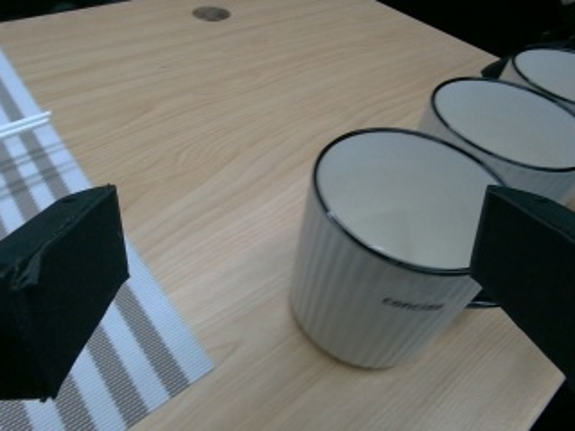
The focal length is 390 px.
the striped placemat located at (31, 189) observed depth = 0.271 m.
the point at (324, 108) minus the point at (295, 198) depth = 0.088 m.
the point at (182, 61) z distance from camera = 0.414 m.
